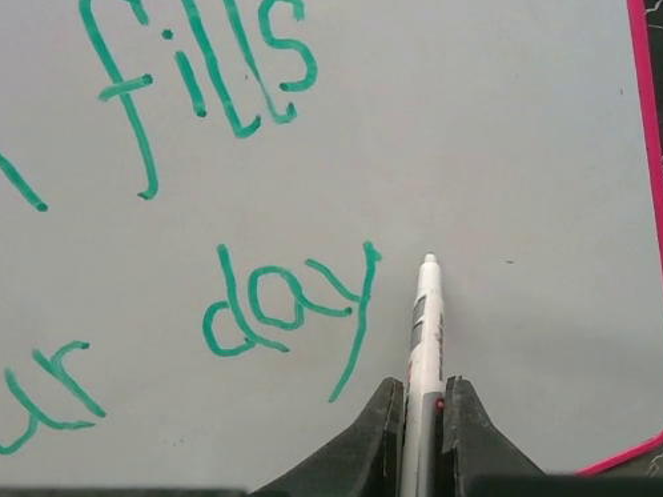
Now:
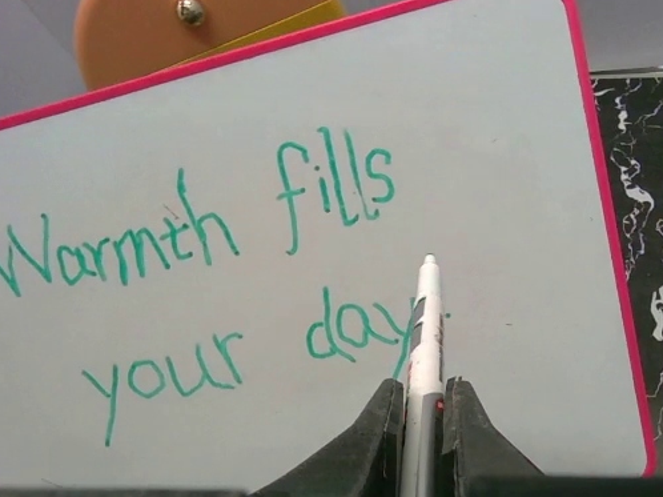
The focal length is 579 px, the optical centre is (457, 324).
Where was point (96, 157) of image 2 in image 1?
out of view
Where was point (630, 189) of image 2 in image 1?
hidden
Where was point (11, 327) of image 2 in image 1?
out of view
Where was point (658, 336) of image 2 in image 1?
out of view
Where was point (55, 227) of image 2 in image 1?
out of view
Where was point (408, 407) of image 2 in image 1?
on the gripper
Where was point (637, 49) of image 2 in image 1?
out of view
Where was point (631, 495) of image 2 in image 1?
on the gripper
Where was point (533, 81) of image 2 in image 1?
out of view
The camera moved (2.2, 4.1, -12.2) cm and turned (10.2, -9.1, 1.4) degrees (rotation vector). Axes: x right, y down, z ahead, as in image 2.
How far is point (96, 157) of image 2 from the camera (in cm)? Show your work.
Match in image 1: out of view, so can't triangulate
Depth by eye ~ 30.6 cm
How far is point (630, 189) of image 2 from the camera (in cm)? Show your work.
Match in image 1: hidden, so can't triangulate
Depth by eye ~ 52.2 cm
